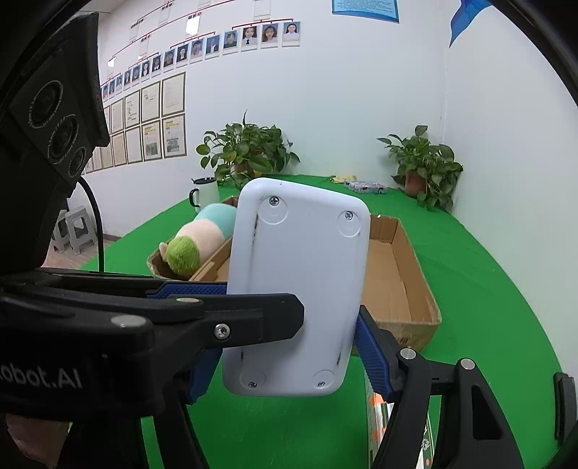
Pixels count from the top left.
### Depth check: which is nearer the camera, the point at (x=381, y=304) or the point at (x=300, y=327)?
the point at (x=300, y=327)

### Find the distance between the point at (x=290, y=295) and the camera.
0.085 m

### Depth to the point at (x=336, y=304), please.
0.096 m

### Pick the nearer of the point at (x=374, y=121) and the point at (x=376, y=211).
the point at (x=376, y=211)

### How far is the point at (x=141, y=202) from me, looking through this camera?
1.680 m

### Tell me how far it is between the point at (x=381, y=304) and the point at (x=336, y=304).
0.290 m

